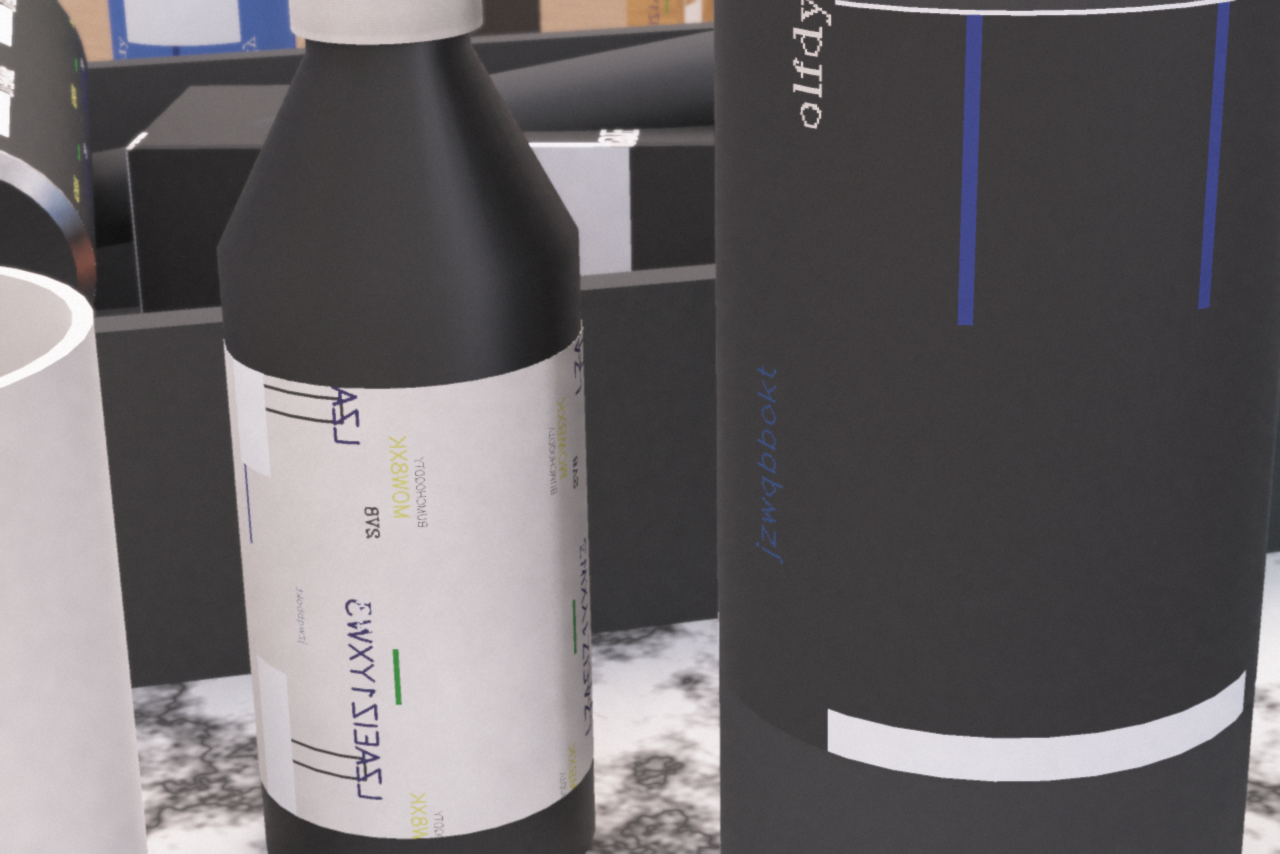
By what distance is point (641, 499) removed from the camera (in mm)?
492

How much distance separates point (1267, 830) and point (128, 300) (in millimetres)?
404

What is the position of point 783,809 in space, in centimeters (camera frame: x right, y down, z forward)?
(2.3, 6.0, 37.8)

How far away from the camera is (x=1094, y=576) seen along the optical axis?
34.6cm

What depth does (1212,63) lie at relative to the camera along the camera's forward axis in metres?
0.33

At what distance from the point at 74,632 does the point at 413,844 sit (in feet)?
0.23

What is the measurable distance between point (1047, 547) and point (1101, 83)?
67 millimetres

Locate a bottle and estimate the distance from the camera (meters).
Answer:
(410, 452), 0.370 meters

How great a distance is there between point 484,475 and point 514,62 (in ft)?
1.17

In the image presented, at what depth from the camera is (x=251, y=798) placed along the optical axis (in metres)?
0.44

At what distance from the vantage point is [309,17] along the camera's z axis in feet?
1.20

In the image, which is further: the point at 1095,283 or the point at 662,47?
the point at 662,47

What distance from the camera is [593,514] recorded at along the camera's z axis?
49.1 cm

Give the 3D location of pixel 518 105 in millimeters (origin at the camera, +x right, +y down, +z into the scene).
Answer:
(-31, -82, 608)

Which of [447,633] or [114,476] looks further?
[114,476]

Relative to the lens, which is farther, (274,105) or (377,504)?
(274,105)

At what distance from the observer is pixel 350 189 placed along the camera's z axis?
363mm

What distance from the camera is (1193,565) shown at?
353mm
